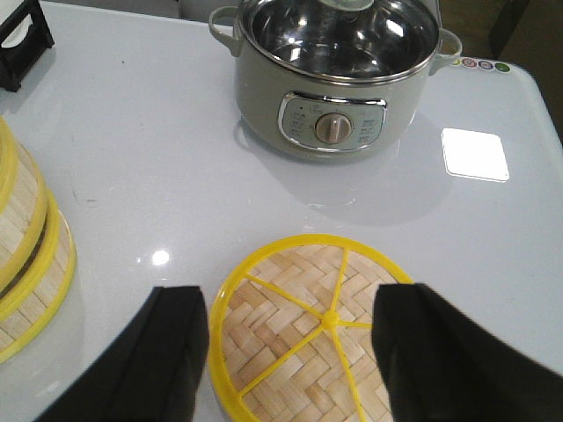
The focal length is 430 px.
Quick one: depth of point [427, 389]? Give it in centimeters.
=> 8.2 centimeters.
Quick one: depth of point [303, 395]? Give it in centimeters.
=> 36.8 centimeters.
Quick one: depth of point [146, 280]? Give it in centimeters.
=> 45.0 centimeters.
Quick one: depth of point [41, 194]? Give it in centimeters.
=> 38.0 centimeters.
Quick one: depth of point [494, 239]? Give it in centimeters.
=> 52.0 centimeters.
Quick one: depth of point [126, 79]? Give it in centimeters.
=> 64.1 centimeters.
